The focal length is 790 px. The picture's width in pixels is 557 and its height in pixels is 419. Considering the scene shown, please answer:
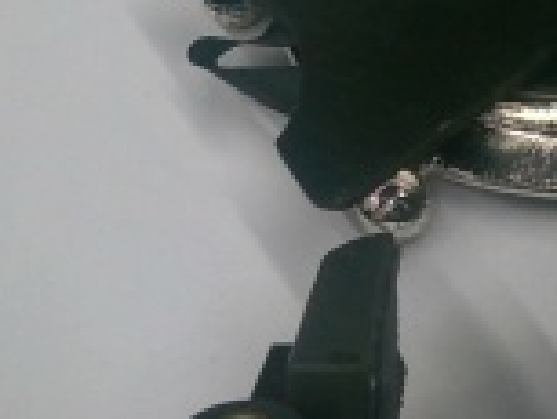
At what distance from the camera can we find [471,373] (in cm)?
11.5

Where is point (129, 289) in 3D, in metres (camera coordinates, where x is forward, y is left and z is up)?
(0.136, 0.023, -0.013)

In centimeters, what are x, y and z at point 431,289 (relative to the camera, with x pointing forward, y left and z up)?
(12.3, -2.4, -1.3)

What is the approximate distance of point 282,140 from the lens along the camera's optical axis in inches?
4.88

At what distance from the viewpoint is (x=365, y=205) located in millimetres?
124

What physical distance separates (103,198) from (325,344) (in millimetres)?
83

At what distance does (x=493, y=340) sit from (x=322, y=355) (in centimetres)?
5.5

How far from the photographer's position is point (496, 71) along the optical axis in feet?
0.40

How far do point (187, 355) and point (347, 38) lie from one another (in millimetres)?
57

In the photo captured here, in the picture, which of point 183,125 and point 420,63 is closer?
point 420,63

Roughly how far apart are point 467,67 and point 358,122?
0.02 meters

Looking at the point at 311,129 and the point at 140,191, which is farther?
the point at 140,191

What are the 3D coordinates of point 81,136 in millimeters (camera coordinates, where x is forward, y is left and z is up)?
(154, 34, 13)

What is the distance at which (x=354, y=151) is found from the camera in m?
0.12

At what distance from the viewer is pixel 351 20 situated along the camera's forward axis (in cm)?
13.2

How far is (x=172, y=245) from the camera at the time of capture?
138 mm

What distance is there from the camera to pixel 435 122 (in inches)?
4.65

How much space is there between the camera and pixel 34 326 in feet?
0.45

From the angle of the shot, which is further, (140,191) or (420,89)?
(140,191)

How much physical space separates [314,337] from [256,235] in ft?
0.20

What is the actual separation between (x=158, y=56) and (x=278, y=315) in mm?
60
